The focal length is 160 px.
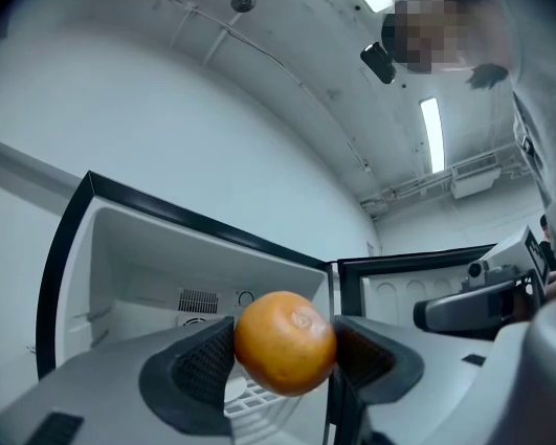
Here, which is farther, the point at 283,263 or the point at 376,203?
the point at 376,203

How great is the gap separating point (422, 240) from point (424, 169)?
1327 mm

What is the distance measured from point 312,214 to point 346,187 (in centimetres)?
142.0

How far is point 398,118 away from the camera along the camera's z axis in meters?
1.670

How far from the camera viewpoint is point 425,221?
241.2cm

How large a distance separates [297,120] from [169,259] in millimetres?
2137

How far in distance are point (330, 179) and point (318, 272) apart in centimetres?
214.9

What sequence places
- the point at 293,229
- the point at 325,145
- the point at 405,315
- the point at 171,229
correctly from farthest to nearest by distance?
the point at 325,145, the point at 293,229, the point at 405,315, the point at 171,229

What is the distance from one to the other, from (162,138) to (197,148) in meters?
0.215

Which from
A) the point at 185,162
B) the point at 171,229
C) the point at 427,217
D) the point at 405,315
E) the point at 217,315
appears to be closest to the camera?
the point at 171,229

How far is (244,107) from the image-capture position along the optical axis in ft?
4.606

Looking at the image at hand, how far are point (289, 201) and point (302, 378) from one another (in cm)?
133.3

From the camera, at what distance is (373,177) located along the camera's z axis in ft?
7.245

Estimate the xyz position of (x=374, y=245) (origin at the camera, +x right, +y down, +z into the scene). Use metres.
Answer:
(1.852, 0.418, 2.724)

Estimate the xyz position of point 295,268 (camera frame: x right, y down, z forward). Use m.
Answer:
(0.030, 0.078, 0.258)

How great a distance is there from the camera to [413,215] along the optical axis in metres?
2.652

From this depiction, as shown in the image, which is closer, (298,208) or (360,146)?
(298,208)

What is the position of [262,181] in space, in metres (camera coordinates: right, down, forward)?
(-0.121, -0.315, 1.210)

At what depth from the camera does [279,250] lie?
9.40 inches

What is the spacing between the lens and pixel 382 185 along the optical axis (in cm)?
270.7

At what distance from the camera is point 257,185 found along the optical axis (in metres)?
1.157

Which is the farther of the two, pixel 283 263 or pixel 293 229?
pixel 293 229

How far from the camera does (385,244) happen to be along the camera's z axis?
287.6 centimetres
